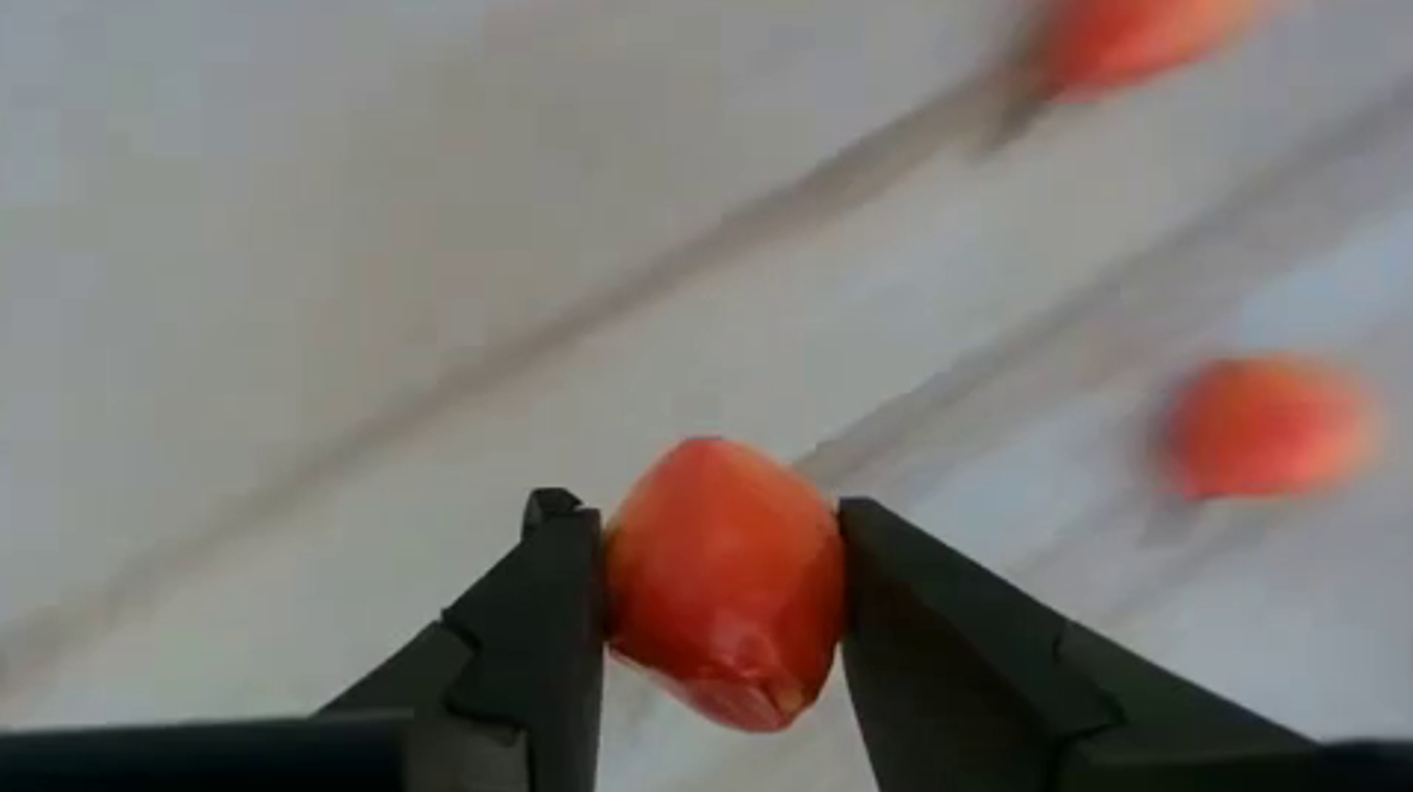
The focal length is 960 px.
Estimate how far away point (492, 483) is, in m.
0.169
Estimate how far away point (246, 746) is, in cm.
3.6
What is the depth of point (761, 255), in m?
0.174
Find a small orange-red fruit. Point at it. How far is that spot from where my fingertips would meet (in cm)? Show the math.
Where the fingertips would meet: at (723, 534), depth ≈ 11.0 cm
Small orange-red fruit: at (713, 583), depth ≈ 9.5 cm
Ahead = object depth − fingertip depth = 9.5 − 11.0 = -1.5 cm
Right of the fingertips ≈ -0.2 cm
Down from the fingertips ≈ 0.2 cm
Straight-line distance = √(ahead² + right² + down²) = √((-1.5)² + (-0.2)² + 0.2²) = 1.5 cm
